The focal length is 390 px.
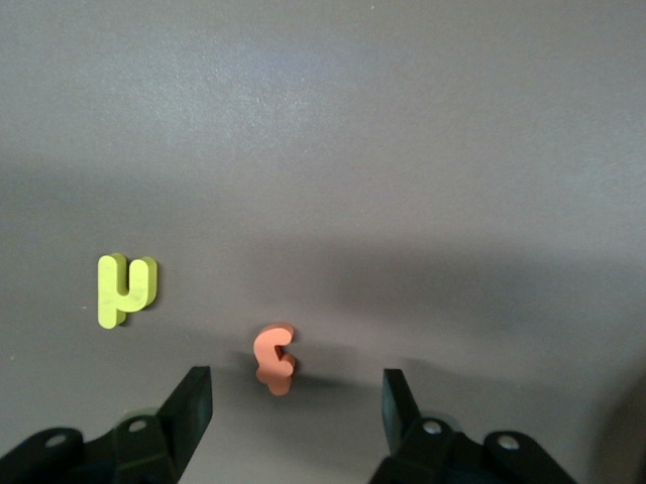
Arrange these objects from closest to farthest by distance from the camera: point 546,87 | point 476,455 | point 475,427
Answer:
1. point 476,455
2. point 546,87
3. point 475,427

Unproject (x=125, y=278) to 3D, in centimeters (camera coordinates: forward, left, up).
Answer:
(17.6, 9.1, -1.6)

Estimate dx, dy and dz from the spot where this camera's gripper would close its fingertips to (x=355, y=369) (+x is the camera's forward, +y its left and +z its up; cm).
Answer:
(1.3, -2.5, 0.2)

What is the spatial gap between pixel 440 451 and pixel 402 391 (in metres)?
0.032

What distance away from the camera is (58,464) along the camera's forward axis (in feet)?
0.315

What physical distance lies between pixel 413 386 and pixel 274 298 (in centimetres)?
7.4

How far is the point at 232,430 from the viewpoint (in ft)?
0.613

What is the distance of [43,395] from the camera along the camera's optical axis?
0.192 m

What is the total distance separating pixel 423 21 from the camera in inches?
6.04

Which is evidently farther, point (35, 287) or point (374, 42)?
point (35, 287)

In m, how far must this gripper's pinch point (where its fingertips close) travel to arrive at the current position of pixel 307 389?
0.019

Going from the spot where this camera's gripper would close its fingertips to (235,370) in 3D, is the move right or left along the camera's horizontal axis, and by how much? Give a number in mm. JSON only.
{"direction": "left", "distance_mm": 31}

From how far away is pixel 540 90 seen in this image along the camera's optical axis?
154 millimetres

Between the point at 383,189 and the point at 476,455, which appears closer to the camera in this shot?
the point at 476,455

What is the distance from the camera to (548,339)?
168 mm

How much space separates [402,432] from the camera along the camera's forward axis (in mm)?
118

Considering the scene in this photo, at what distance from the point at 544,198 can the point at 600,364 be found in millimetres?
77

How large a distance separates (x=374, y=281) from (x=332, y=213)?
0.115 feet

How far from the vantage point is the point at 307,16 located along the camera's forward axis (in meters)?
0.157

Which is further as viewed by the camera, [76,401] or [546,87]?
[76,401]

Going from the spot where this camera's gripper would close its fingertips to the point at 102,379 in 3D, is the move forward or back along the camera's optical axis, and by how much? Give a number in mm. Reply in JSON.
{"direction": "forward", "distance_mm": 25}

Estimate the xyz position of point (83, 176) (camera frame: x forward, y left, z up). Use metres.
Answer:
(0.174, 0.109, 0.030)

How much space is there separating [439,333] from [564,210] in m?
0.073

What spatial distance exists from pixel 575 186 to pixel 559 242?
0.024m

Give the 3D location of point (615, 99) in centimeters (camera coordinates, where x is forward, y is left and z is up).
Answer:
(15.2, -11.4, 5.7)

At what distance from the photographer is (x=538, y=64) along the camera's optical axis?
6.00 inches

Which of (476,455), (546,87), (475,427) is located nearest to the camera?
(476,455)
